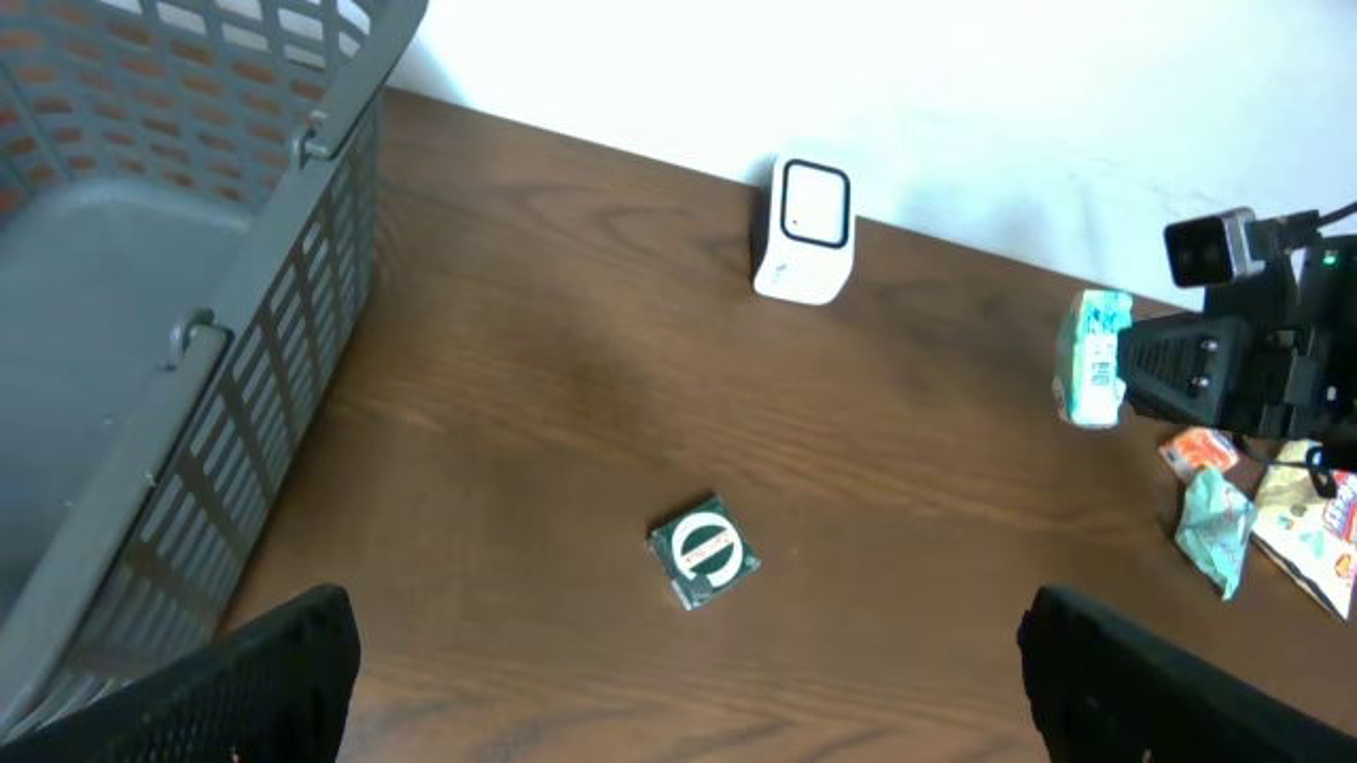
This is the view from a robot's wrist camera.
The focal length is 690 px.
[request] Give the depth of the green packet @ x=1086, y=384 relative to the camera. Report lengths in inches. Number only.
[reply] 15.1
